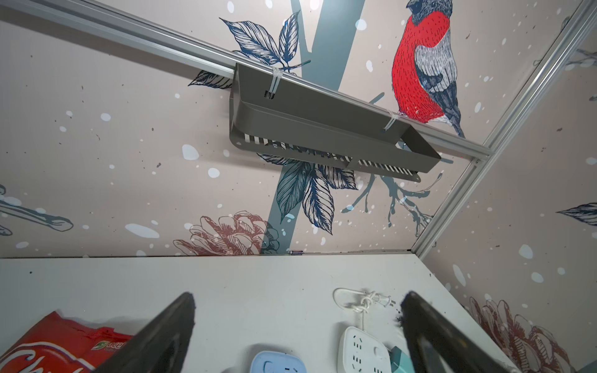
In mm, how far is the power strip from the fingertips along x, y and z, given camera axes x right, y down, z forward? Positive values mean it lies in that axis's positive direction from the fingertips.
131, 266, 314
